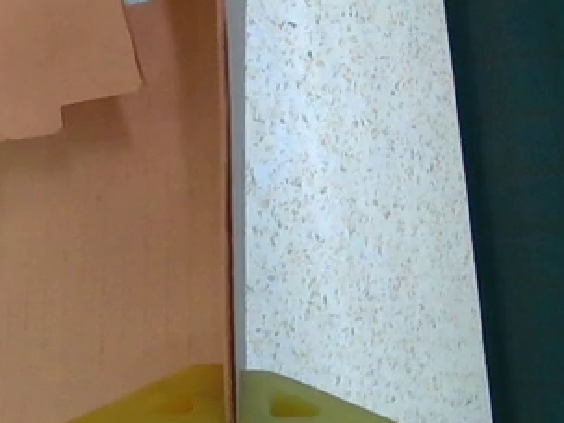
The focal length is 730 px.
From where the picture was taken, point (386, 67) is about 38.6 centimeters away.
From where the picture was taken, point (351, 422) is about 7.9 centimeters away.
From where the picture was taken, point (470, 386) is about 49.1 centimeters away.
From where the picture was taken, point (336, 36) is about 34.3 centimeters away.
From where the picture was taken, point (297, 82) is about 31.5 centimeters away.
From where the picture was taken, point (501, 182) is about 49.5 centimeters away.
